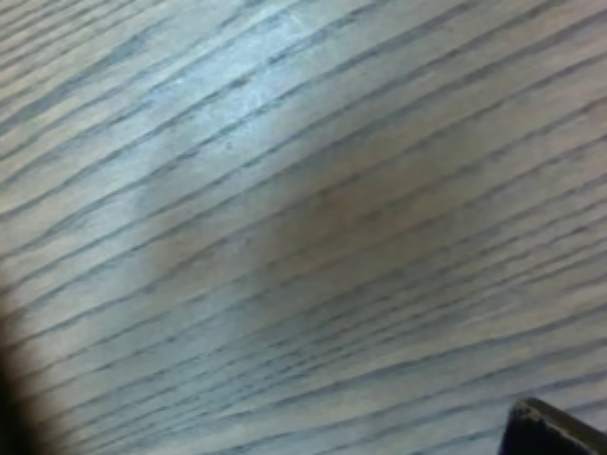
* **Distance (the spot at (605,388), the spot at (466,307)) (centimetres):** 4
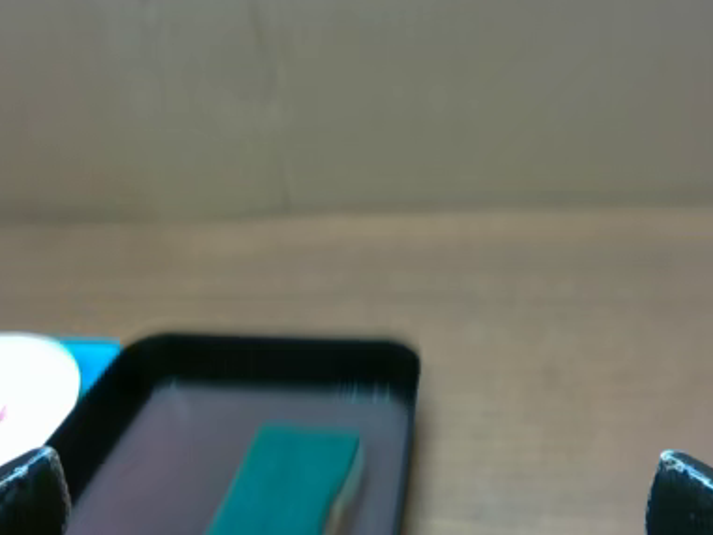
* **Distance (the spot at (234,257), the spot at (489,94)) (centimetres):** 28
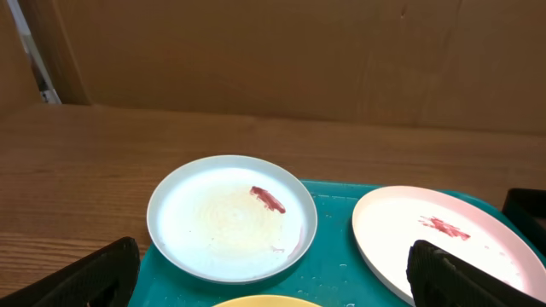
* **Distance (the spot at (431,23), the spot at (153,226)) (centimetres):** 57
